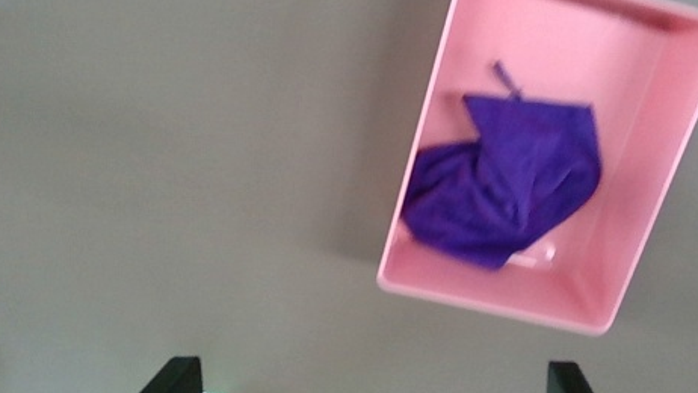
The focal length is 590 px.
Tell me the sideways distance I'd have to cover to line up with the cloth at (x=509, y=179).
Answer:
10.3 cm to the right.
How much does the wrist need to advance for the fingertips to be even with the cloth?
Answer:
About 40.9 cm.
